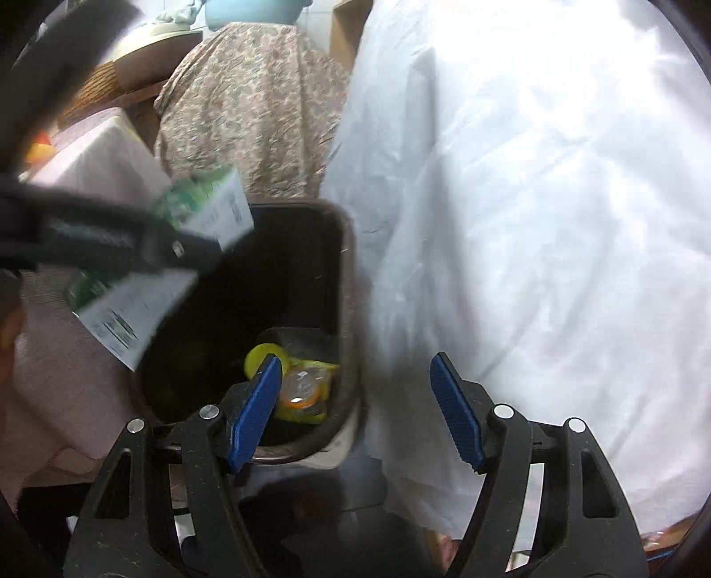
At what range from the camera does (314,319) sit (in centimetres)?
49.4

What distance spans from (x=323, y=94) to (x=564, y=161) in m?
0.708

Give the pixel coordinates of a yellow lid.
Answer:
(260,358)

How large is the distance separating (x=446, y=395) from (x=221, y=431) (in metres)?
0.078

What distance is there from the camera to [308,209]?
32.8 cm

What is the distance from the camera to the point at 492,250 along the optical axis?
5.11 inches

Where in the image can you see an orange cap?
(305,393)

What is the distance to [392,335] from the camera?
346 millimetres

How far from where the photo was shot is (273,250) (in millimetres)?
382

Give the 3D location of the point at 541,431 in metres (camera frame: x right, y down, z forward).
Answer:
(0.060, 0.046, 0.064)

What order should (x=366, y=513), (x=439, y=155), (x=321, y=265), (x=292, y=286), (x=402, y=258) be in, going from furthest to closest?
(x=366, y=513) > (x=292, y=286) > (x=321, y=265) > (x=402, y=258) > (x=439, y=155)

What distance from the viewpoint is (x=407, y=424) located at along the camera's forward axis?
277 mm

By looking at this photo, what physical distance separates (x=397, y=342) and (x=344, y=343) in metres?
0.130

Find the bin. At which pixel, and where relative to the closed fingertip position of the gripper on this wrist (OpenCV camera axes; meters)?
[349, 284], offset (-0.007, -0.039, 0.125)

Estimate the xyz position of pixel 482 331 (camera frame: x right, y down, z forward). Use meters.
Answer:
(0.069, 0.024, 0.137)

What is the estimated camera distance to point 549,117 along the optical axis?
0.293 feet

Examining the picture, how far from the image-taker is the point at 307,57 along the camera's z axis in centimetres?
50.6

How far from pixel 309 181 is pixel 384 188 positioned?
47.7 cm

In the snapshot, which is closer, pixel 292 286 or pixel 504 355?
pixel 504 355

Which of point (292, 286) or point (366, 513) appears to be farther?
point (366, 513)
